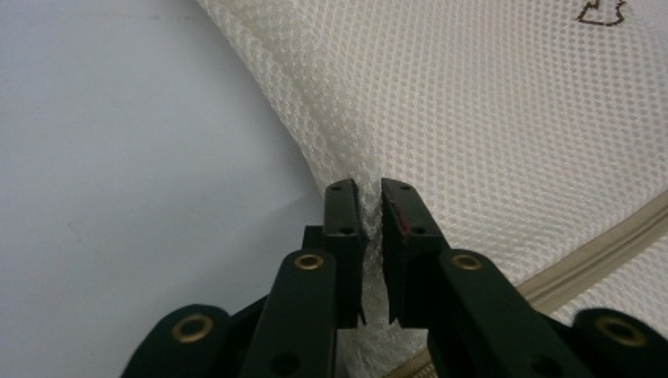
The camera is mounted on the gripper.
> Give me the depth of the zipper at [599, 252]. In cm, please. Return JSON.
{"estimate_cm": 14.6}
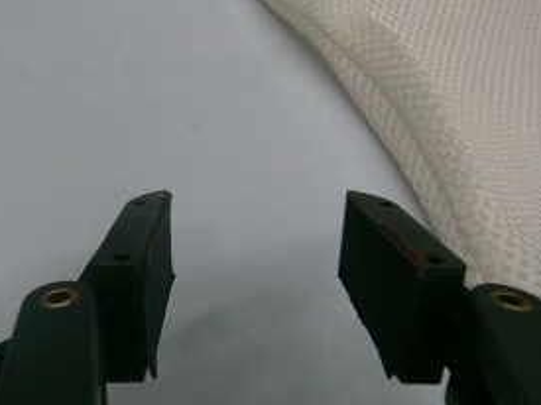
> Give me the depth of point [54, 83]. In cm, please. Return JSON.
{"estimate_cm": 17.3}
